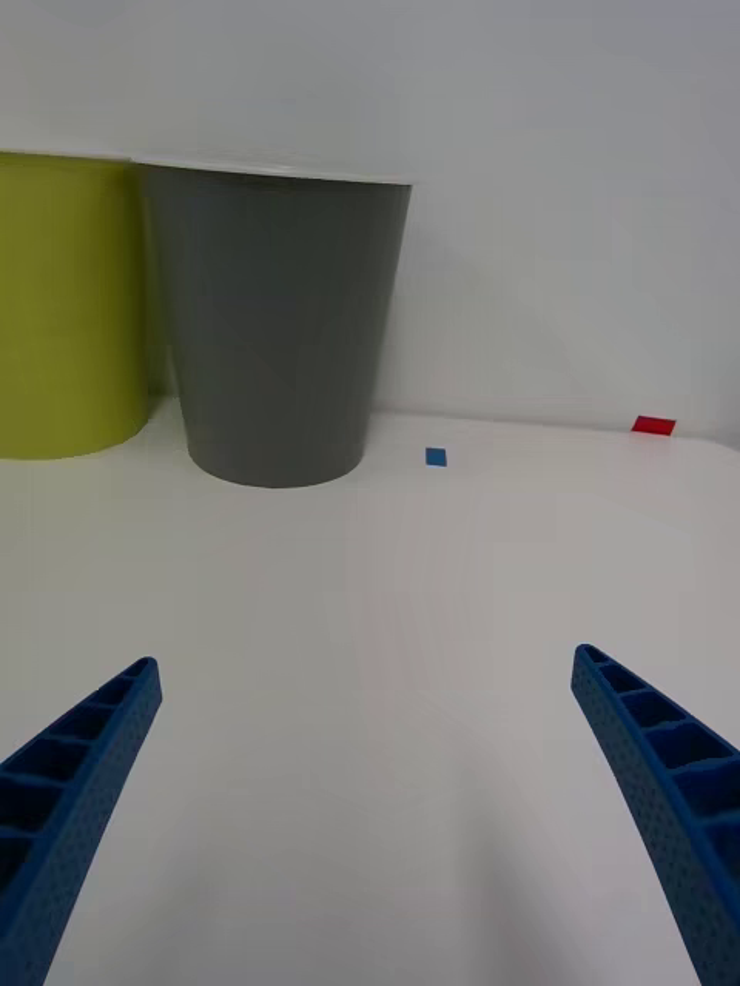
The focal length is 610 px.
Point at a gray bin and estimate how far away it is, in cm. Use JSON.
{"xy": [276, 319], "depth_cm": 42.0}
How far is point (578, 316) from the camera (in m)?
0.612
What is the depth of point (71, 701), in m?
0.290
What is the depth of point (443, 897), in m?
0.225
